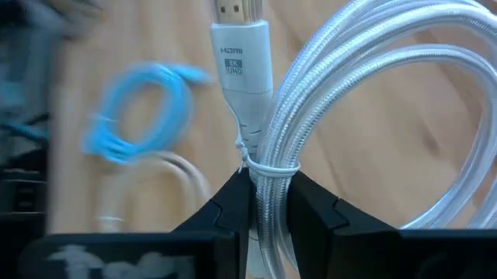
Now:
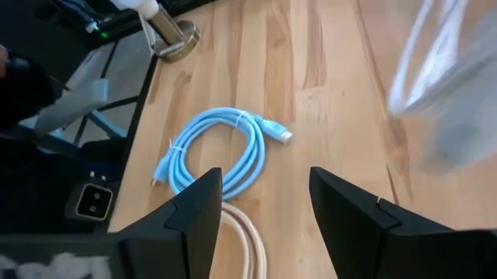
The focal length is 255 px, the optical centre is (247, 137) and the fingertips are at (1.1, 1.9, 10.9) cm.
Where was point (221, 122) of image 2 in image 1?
[146, 82]
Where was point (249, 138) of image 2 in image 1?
[174, 88]
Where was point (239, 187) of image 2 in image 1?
[176, 135]
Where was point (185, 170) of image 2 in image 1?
[116, 137]
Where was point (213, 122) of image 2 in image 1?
[138, 84]
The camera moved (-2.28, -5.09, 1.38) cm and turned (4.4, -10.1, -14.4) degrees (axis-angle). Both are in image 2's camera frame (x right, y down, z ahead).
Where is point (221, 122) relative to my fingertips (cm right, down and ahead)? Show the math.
In image 1: (146, 82)
Lens distortion: small
Corrected for the turn = (146, 82) rotated by (-4.4, 10.1, 14.4) degrees = (209, 88)
Parallax in y = 88 - 122 = -34 px
Pixels from centre = 88 - 137 = -49 px
Depth = (focal length * move down - pixels from centre * move ahead) / parallax = (255 * (-5.09) - (-49) * 1.38) / (-34) = (-1297.95 - (-67.62)) / (-34) = -1230.33 / (-34) = 36.2 cm
Right of the camera = (x - centre x) * depth / focal length = (221 - 247) * 36.2 / 255 = -3.7 cm
Down from the camera = (y - centre y) * depth / focal length = (122 - 137) * 36.2 / 255 = -2.1 cm
Offset = (right, down, depth) - fingertips = (-3.7, -2.1, 36.2) - (1.1, 1.9, 10.9) = (-4.8, -4.0, 25.3) cm
Between the fingers? no
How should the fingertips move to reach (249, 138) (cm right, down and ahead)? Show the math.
In image 1: (174, 88)
Lens distortion: small
Corrected for the turn = (174, 88) rotated by (-4.4, 10.1, 14.4) degrees = (232, 99)
Parallax in y = 99 - 138 = -39 px
Pixels from centre = 99 - 137 = -38 px
Depth = (focal length * move down - pixels from centre * move ahead) / parallax = (255 * (-5.09) - (-38) * 1.38) / (-39) = (-1297.95 - (-52.44)) / (-39) = -1245.51 / (-39) = 31.9 cm
Right of the camera = (x - centre x) * depth / focal length = (249 - 247) * 31.9 / 255 = 0.3 cm
Down from the camera = (y - centre y) * depth / focal length = (138 - 137) * 31.9 / 255 = 0.1 cm
Offset = (right, down, depth) - fingertips = (0.3, 0.1, 31.9) - (1.1, 1.9, 10.9) = (-0.8, -1.8, 21.0) cm
Between the fingers? no
